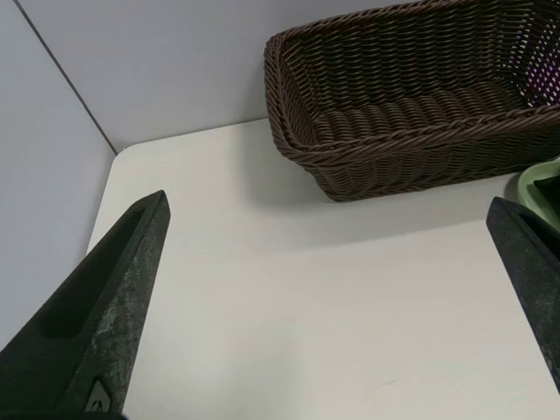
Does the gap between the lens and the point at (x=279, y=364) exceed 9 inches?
Yes.
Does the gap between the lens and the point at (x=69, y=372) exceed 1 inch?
Yes.
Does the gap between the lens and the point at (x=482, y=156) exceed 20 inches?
No.
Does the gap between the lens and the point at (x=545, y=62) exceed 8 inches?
Yes.
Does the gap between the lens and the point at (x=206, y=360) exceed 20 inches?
No.
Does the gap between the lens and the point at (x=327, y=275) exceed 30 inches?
No.
